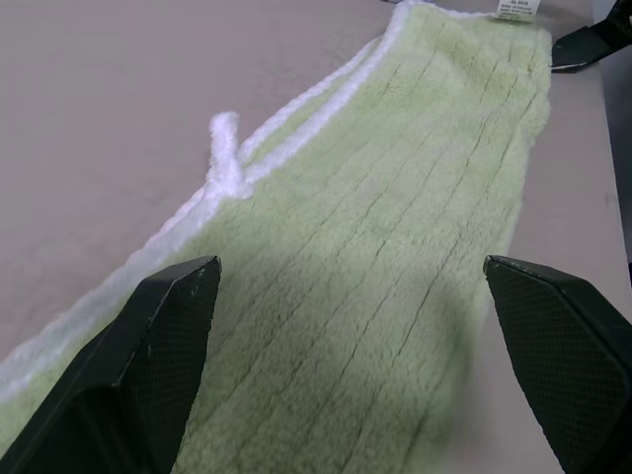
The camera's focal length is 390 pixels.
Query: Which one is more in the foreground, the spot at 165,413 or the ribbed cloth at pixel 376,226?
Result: spot at 165,413
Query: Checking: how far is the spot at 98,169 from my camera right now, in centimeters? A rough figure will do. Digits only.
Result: 17
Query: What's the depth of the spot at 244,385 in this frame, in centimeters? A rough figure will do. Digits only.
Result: 10
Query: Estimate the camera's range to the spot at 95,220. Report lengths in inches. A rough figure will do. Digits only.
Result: 6
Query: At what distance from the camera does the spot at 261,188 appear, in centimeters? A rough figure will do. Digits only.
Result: 16
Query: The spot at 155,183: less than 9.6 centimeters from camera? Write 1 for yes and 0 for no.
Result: 0
